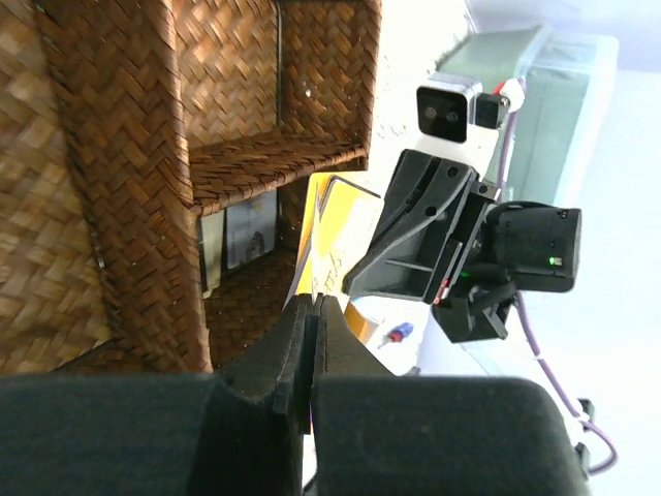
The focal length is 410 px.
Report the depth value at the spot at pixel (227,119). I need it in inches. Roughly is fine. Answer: approximately 10 inches
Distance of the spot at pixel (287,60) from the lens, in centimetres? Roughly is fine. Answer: approximately 28 centimetres
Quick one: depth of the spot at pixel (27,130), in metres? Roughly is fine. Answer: approximately 0.17 metres
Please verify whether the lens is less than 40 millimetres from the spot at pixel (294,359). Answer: no
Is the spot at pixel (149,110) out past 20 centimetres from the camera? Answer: no
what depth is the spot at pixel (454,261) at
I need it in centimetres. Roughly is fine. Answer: approximately 30 centimetres
